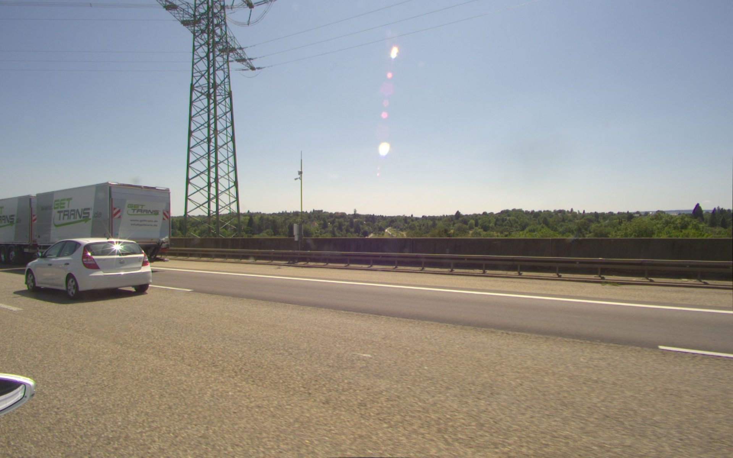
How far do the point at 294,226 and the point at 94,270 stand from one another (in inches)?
484

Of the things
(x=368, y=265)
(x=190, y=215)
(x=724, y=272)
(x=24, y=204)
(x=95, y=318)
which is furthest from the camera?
(x=190, y=215)

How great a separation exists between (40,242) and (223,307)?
17.3 metres

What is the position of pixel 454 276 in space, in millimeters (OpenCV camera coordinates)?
(3460, 1547, 14809)

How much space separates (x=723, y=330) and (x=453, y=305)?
4.54 m

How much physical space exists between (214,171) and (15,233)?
48093 millimetres

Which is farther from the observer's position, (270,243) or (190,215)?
(190,215)

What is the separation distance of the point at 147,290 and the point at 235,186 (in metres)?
58.9

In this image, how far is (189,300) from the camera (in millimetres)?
9002

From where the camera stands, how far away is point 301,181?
68.2 feet

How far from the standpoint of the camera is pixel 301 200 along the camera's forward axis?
20.9 meters

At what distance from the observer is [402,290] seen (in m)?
10.9

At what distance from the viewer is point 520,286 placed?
11768 mm

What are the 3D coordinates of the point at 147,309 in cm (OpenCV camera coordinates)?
(-462, 149, 790)

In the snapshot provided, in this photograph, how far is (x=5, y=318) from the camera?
701 cm

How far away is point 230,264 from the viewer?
68.4 ft

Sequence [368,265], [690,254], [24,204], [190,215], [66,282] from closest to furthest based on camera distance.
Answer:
[66,282] < [690,254] < [368,265] < [24,204] < [190,215]

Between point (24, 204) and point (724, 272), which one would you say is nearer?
point (724, 272)

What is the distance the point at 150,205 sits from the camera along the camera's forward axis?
16.6m

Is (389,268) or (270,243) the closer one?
(389,268)

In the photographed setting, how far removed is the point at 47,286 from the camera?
10029 millimetres

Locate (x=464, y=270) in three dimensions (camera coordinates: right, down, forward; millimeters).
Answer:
(4152, 1389, 15886)

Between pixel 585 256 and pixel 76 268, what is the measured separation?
52.4ft
